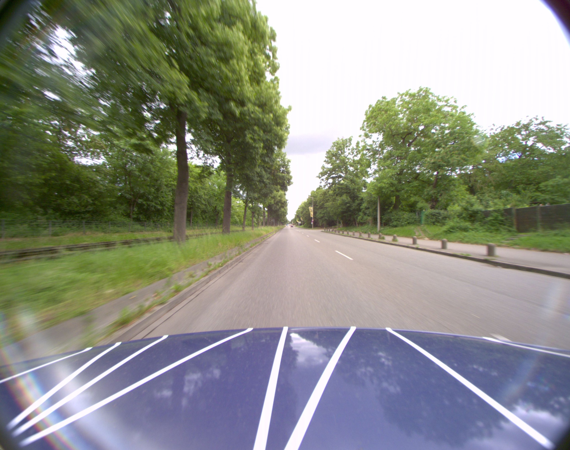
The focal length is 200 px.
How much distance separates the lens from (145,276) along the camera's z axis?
444 centimetres

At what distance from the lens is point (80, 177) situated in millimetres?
17245

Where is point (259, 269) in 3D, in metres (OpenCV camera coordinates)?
(-1.04, 1.64, 7.69)

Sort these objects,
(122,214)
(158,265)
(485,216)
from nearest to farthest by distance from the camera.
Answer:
(158,265)
(485,216)
(122,214)

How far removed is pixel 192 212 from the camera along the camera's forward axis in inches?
1550

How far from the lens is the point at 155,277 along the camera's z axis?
4283 mm

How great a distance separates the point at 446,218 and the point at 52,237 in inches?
1263

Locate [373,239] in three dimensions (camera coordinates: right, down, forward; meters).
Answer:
(8.85, 1.20, 20.34)

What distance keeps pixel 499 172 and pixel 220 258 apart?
45.7m

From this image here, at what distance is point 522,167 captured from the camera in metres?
33.2

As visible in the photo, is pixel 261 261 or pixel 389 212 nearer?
pixel 261 261

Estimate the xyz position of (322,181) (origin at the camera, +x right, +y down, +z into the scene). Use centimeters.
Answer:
(767, -970, 4253)

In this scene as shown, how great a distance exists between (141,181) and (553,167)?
192 feet

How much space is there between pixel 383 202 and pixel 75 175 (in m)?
34.2

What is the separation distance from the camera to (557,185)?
1666cm

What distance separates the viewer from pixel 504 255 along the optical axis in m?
9.24

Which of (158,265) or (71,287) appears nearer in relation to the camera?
(71,287)

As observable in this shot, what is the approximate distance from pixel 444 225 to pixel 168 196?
105ft

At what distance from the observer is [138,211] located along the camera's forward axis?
84.8 feet

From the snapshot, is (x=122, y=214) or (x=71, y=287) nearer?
(x=71, y=287)

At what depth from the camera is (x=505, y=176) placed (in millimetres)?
35240

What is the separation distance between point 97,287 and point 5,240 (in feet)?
57.5

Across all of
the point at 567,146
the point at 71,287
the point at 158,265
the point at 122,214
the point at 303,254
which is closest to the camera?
the point at 71,287
